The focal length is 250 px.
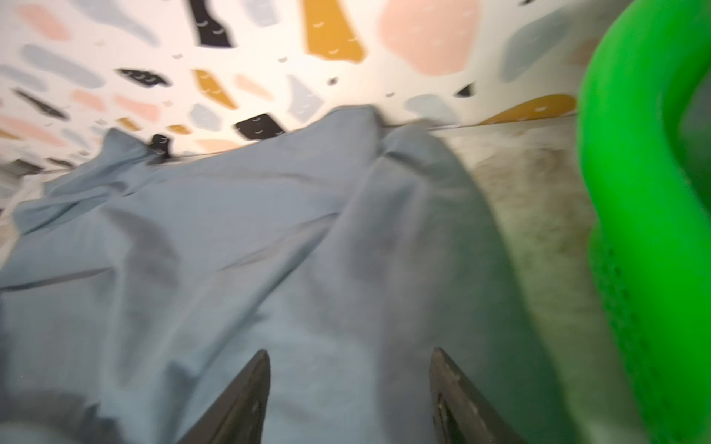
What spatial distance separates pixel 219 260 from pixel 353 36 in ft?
0.612

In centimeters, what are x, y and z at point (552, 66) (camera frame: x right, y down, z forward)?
(12.5, -8.9, 15.4)

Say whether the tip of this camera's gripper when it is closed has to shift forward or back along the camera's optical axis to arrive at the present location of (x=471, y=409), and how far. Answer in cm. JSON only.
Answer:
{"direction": "back", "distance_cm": 2.9}

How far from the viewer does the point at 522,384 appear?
4.62 inches

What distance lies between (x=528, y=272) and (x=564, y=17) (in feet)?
0.422

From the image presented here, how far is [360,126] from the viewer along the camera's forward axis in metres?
0.204

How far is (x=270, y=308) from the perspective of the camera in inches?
6.93

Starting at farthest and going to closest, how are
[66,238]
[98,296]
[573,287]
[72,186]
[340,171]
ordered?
[72,186]
[66,238]
[98,296]
[340,171]
[573,287]

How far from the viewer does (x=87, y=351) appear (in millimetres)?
217

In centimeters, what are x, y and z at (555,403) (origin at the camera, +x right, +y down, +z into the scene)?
(9.2, 7.8, 11.2)

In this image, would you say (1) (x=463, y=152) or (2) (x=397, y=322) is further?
(1) (x=463, y=152)

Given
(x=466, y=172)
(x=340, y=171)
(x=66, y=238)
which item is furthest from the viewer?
(x=66, y=238)

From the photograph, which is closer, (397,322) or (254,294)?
(397,322)

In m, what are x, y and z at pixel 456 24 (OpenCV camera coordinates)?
(0.061, -0.106, 0.144)

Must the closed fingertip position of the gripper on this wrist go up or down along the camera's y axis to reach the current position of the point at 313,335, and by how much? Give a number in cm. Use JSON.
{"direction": "down", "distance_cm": 1.9}

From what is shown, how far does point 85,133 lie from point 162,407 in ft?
1.068

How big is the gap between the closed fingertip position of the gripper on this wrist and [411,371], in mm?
60

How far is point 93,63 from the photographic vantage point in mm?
211

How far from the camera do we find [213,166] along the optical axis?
0.259 metres

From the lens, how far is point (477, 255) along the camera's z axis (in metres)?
0.146

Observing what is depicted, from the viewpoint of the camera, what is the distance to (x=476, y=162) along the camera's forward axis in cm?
16.9

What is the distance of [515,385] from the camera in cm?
11.8

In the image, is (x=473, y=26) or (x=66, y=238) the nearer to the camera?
(x=473, y=26)

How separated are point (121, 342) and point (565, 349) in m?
0.309

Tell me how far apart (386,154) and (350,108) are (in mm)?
48

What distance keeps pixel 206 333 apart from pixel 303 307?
80 millimetres

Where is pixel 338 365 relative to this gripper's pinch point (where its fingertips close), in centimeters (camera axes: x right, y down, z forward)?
(-0.6, 3.1, 5.4)
